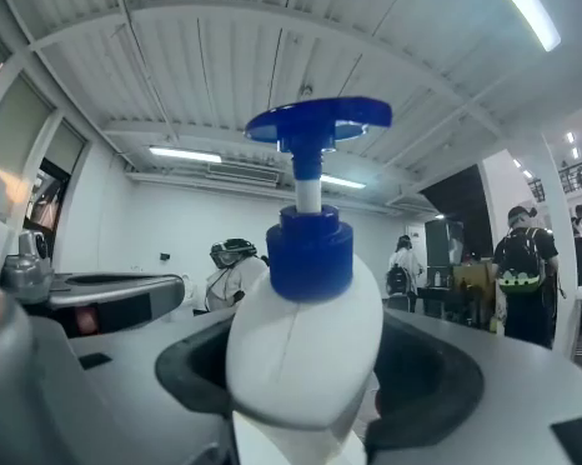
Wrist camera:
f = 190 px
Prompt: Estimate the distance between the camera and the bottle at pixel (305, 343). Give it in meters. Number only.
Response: 0.06

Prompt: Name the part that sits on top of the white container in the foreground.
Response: A blue pump dispenser.

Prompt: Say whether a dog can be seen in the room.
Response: No, no dog is visible.

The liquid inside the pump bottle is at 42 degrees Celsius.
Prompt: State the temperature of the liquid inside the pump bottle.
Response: 42 degrees Celsius.

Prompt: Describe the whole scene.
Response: A white bottle with a blue pump top stands close to the camera, with grey and black gripper parts around it. Behind it is a white-walled room with a ribbed white ceiling and bright strip lights. A few people are in the background, some wearing backpacks.

